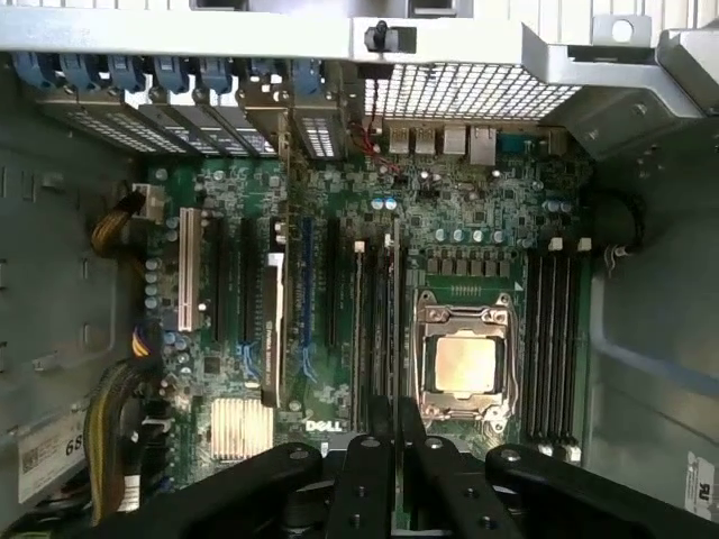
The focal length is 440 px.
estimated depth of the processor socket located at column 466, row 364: 315 mm
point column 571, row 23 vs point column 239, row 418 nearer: point column 571, row 23
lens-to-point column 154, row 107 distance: 215 mm
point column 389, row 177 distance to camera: 317 mm
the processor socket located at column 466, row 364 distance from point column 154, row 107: 250 mm
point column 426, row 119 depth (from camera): 279 mm
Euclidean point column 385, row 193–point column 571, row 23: 156 mm
